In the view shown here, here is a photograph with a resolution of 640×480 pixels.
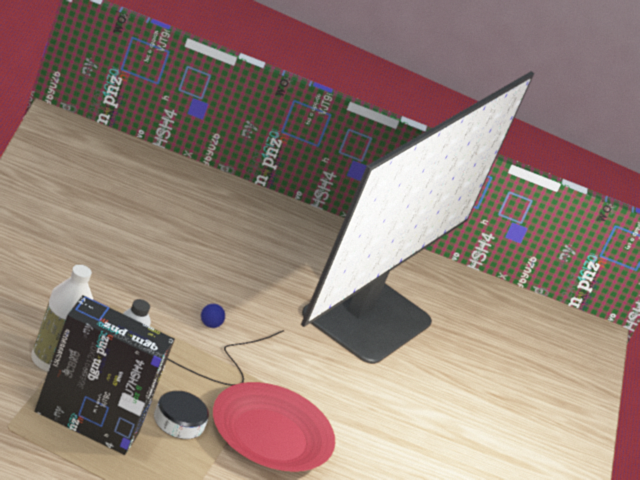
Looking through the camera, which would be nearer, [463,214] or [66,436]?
[66,436]

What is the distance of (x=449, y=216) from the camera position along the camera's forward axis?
165.32 inches

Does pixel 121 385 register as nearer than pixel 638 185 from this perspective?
Yes

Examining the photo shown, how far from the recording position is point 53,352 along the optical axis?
12.263 feet

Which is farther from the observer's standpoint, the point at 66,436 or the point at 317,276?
the point at 317,276

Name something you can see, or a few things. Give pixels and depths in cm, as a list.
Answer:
- plate (274, 426): 383.2 cm

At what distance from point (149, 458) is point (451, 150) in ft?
2.515

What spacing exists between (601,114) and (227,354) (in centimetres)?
293.4

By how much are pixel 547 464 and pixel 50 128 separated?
3.648 ft

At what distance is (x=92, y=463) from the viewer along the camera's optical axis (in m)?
3.623

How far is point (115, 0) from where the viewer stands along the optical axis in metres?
6.530

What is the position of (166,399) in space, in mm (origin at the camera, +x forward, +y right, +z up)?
(3747, -247, -256)

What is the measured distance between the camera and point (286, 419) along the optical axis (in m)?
3.856

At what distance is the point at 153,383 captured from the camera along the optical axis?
3592 mm

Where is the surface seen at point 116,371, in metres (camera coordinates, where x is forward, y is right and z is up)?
(3.585, -0.313, -0.202)

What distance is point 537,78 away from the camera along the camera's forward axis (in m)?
6.660

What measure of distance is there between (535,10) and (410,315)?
2.524 metres

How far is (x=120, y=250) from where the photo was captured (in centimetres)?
408.5
